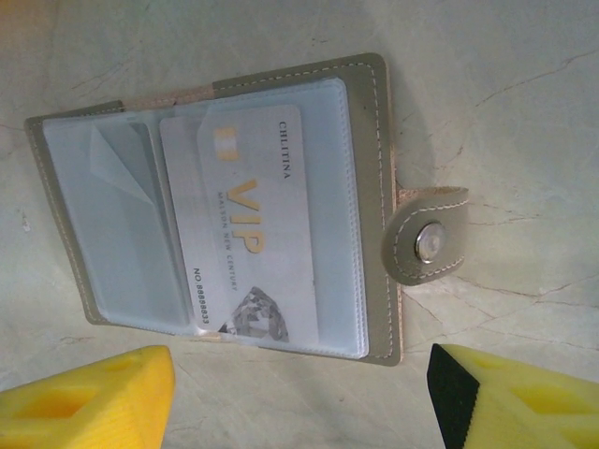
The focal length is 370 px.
Toward the grey card holder at (x=123, y=243): must the white VIP card at (x=248, y=220) shift left or right in the frame?
[A] right
[B] left
Answer: [B]
Does a forward translation of 6 inches leave the gripper's fingertips short of the point level with the grey card holder at (x=123, y=243)?
[A] Yes
[B] No
Answer: [B]
Would the gripper fingertips undershoot the white VIP card at (x=248, y=220) given a forward move of 0.9 inches?
[A] No
[B] Yes
Answer: [B]
